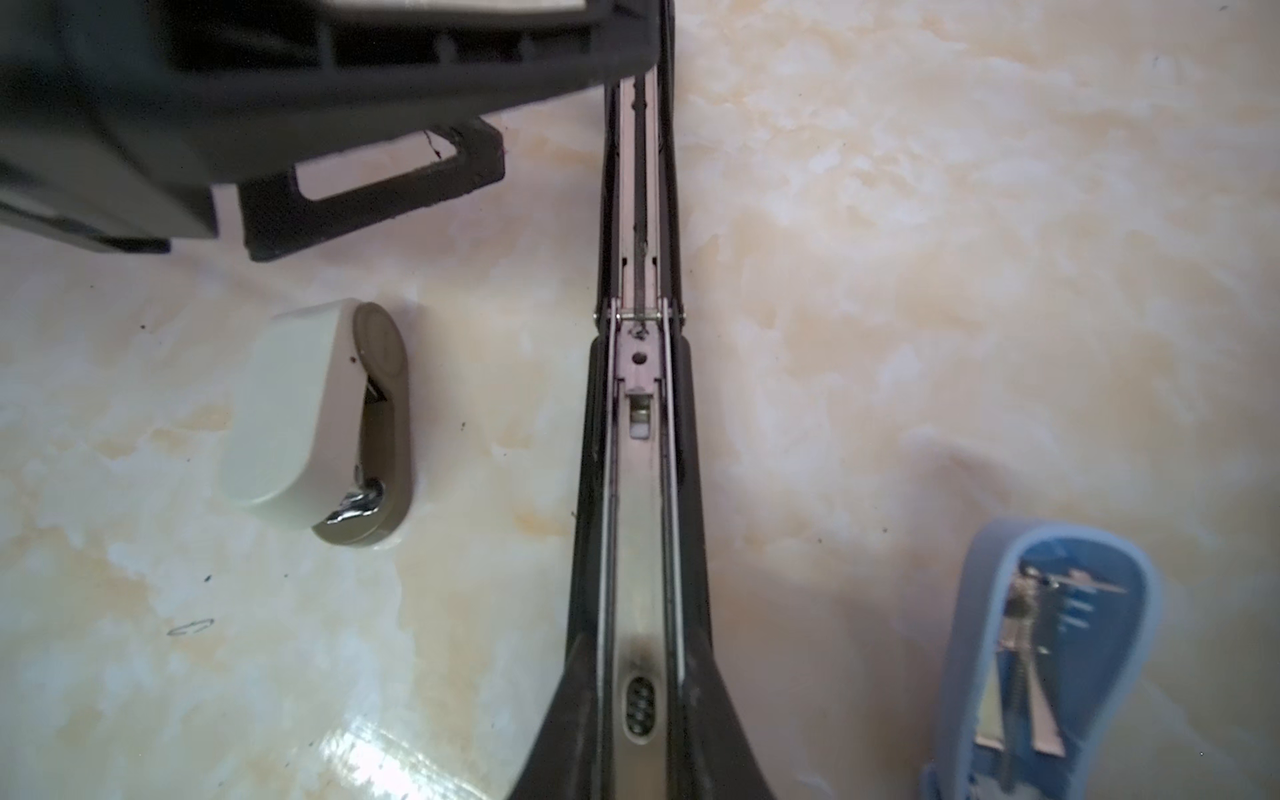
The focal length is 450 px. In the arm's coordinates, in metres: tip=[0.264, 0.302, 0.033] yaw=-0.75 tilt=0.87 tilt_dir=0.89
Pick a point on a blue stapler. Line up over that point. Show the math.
Blue stapler: at (1039, 659)
Going straight down, the gripper lands at: (639, 646)
Error right in the image ≈ 0.083 m
Error up in the image ≈ 0.000 m
Image right, in the arm's axes = (cos(yaw), sin(yaw)) = (cos(-0.75), sin(-0.75)) = (0.732, -0.682)
Image up, in the arm's axes = (-sin(yaw), cos(yaw)) = (0.682, 0.732)
Move = error right * image right + error up * image up = 0.083 * (0.732, -0.682) + 0.000 * (0.682, 0.732) = (0.061, -0.057) m
Target = tip + move = (0.264, 0.302) + (0.061, -0.057) = (0.325, 0.245) m
Distance to move = sqrt(0.061^2 + (-0.057)^2) = 0.083 m
Lined up to begin with (within 0.02 m)? 0.083 >= 0.02, so no
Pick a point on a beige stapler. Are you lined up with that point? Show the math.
Beige stapler: at (297, 415)
Going straight down, the gripper lands at: (639, 646)
Error right in the image ≈ -0.078 m
Error up in the image ≈ 0.048 m
Image right, in the arm's axes = (cos(yaw), sin(yaw)) = (cos(-0.75), sin(-0.75)) = (0.732, -0.682)
Image up, in the arm's axes = (-sin(yaw), cos(yaw)) = (0.682, 0.732)
Move = error right * image right + error up * image up = -0.078 * (0.732, -0.682) + 0.048 * (0.682, 0.732) = (-0.024, 0.088) m
Target = tip + move = (0.264, 0.302) + (-0.024, 0.088) = (0.240, 0.390) m
Distance to move = sqrt((-0.024)^2 + 0.088^2) = 0.091 m
Lined up (within 0.02 m)? 0.091 >= 0.02, so no
